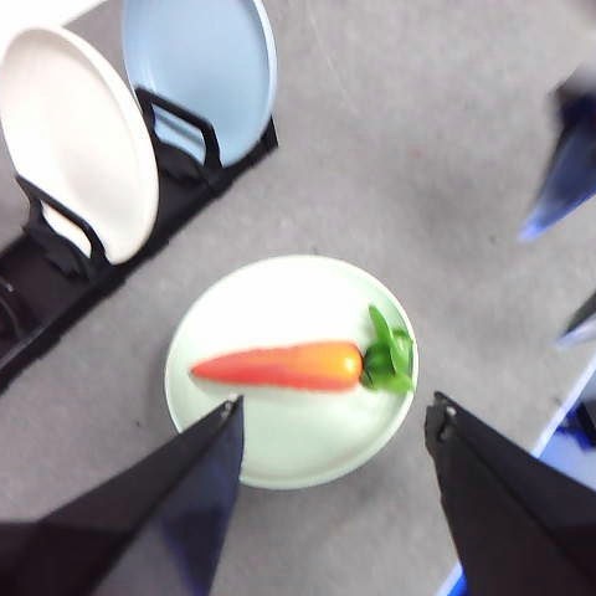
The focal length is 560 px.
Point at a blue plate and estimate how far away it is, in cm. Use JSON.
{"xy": [199, 52], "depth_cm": 55.4}
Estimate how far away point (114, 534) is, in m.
0.072
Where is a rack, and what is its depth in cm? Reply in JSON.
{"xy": [39, 276], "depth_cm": 53.2}
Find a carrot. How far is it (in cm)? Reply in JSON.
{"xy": [316, 365], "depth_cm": 42.8}
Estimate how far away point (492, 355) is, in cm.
46.7
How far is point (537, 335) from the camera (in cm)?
47.3
